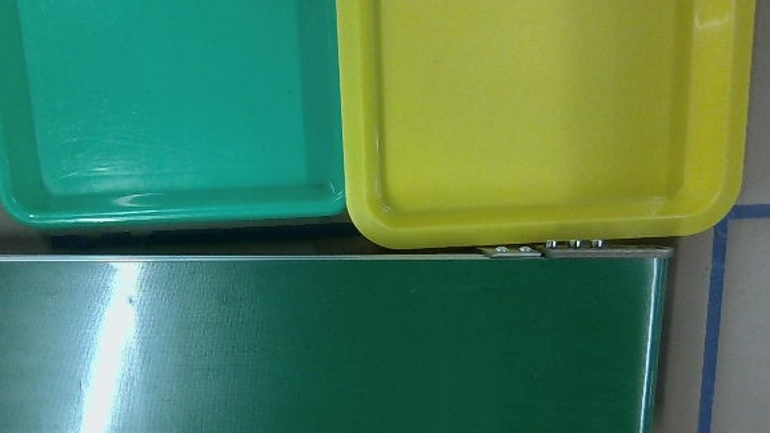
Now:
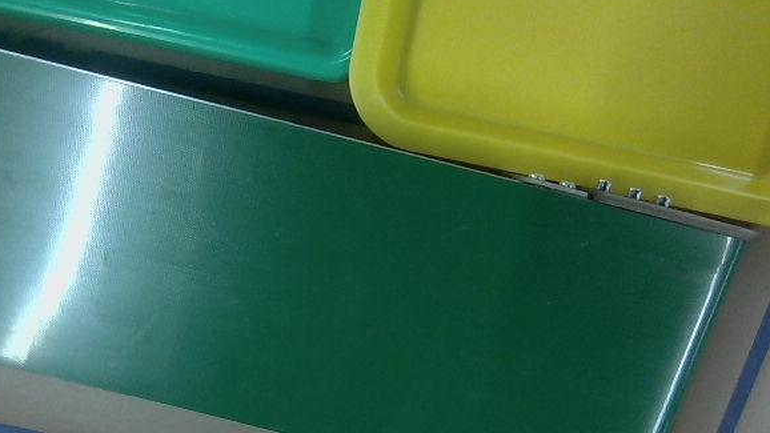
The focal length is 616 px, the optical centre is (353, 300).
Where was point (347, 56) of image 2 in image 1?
[342, 193]
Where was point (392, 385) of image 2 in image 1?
[437, 425]
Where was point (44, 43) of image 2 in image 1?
[117, 236]
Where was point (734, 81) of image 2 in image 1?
[631, 134]
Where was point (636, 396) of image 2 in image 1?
[619, 388]
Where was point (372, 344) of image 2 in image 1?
[415, 399]
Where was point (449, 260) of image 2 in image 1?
[455, 325]
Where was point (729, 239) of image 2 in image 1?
[654, 259]
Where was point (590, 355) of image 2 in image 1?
[577, 366]
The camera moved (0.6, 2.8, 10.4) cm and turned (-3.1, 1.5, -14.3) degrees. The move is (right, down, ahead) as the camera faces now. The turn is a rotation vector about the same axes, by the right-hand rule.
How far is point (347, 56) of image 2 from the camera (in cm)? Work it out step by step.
Match in image 1: (342, 193)
Lens distortion: small
Without the rotation = (342, 193) rotated by (3.1, -1.5, 14.3) degrees = (357, 157)
Parallax in y = 157 - 56 = 101 px
Pixels from centre = 157 - 300 = -143 px
Depth = (focal length * move down - pixels from centre * move ahead) / parallax = (616 * 2.8 - (-143) * 10.4) / 101 = (1724.8 - (-1487.2)) / 101 = 3212 / 101 = 31.8 cm
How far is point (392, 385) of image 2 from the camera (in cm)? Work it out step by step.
Match in image 1: (437, 425)
Lens distortion: small
Without the rotation = (437, 425) rotated by (3.1, -1.5, 14.3) degrees = (391, 405)
Parallax in y = 405 - 385 = 20 px
Pixels from centre = 405 - 300 = 105 px
Depth = (focal length * move down - pixels from centre * move ahead) / parallax = (616 * 2.8 - 105 * 10.4) / 20 = (1724.8 - 1092) / 20 = 632.8 / 20 = 31.6 cm
